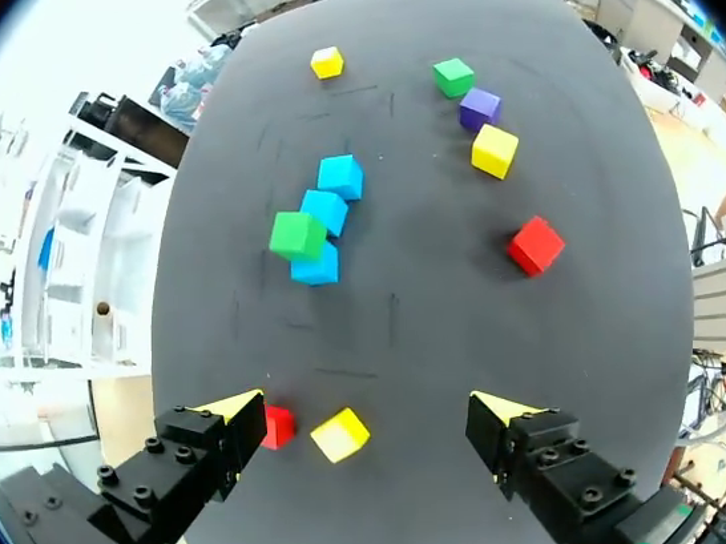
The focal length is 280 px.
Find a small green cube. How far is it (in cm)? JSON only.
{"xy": [297, 237], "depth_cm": 18.8}
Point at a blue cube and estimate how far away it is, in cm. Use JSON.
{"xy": [342, 174], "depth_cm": 21.7}
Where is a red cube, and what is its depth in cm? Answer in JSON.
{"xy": [536, 246], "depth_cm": 16.8}
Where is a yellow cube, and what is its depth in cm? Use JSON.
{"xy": [342, 434], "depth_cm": 19.4}
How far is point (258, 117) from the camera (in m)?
0.30
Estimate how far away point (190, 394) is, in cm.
27.8
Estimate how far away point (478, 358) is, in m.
0.20
